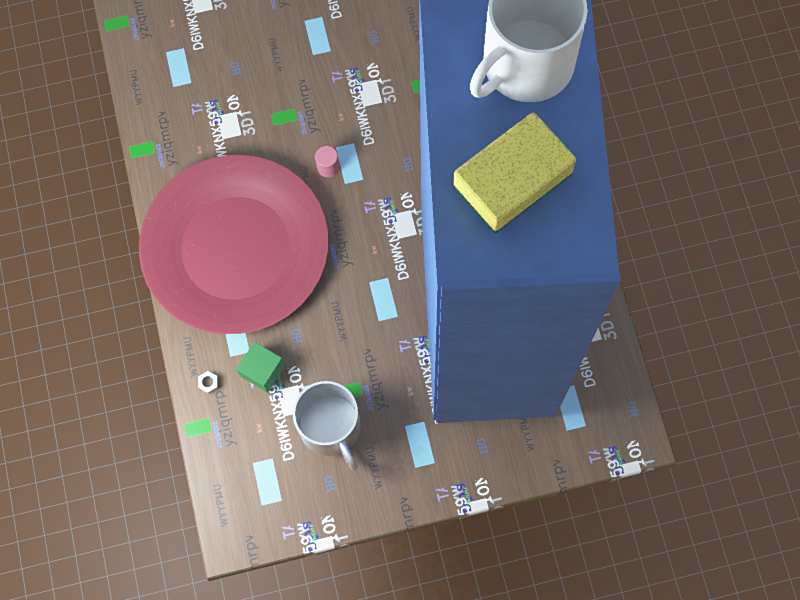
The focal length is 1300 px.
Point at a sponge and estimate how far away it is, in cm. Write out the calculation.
Position in the image: (514, 172)
Opposite edges: (471, 205), (557, 139)
Apparent size = √((557 − 471)² + (205 − 139)²) = 108 px
Actual size ≈ 9.9 cm
Depth = focal length × actual size / apparent size = 1300 × 9.9 / 108 = 119.2 cm
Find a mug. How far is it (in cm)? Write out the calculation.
Position in the image: (328, 420)
Opposite edges: (324, 454), (329, 381)
Apparent size = √((329 − 324)² + (454 − 381)²) = 73 px
Actual size ≈ 9.6 cm
Depth = focal length × actual size / apparent size = 1300 × 9.6 / 73 = 171.0 cm
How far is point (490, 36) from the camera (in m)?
1.165
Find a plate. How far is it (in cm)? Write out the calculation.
Position in the image: (233, 244)
Opposite edges: (139, 244), (327, 244)
Apparent size = 327 − 139 = 188 px
Actual size ≈ 26.4 cm
Depth = focal length × actual size / apparent size = 1300 × 26.4 / 188 = 182.6 cm
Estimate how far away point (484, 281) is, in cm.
117.9
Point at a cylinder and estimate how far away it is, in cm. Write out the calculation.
Position in the image: (327, 161)
Opposite edges: (324, 146), (329, 176)
Apparent size = √((329 − 324)² + (176 − 146)²) = 30 px
Actual size ≈ 4.4 cm
Depth = focal length × actual size / apparent size = 1300 × 4.4 / 30 = 190.7 cm
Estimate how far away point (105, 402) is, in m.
2.399
